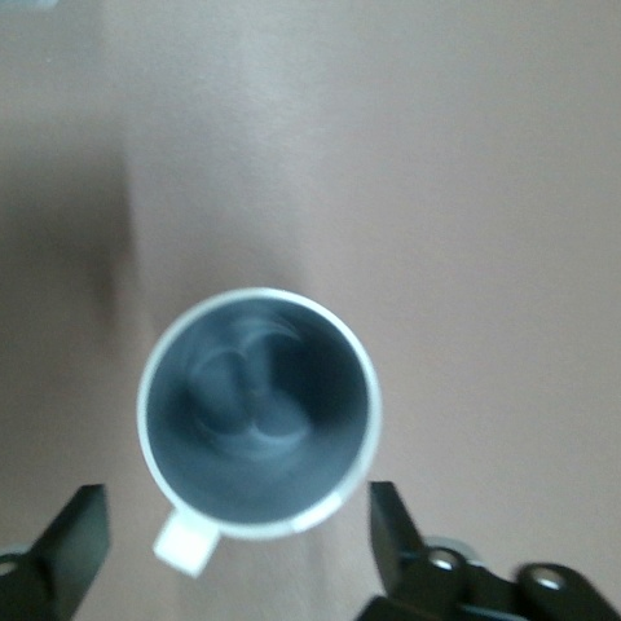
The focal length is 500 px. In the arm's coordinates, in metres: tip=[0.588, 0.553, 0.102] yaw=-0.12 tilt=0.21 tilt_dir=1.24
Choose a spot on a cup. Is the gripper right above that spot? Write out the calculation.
Cup: at (259, 401)
Going straight down, the gripper lands at: (241, 454)
Gap right in the image ≈ 0.008 m
Gap up in the image ≈ 0.023 m
Image right, in the arm's axes = (cos(yaw), sin(yaw)) = (cos(-0.12), sin(-0.12)) = (0.993, -0.120)
Image up, in the arm's axes = (-sin(yaw), cos(yaw)) = (0.120, 0.993)
Move = gap right × image right + gap up × image up = 0.008 × (0.993, -0.120) + 0.023 × (0.120, 0.993) = (0.011, 0.022) m
New position = tip + move = (0.588, 0.553) + (0.011, 0.022) = (0.599, 0.575) m
Distance to move = √(0.011² + 0.022²) = 0.025 m
Lined up (within 0.02 m)? 0.025 ≥ 0.02, so no
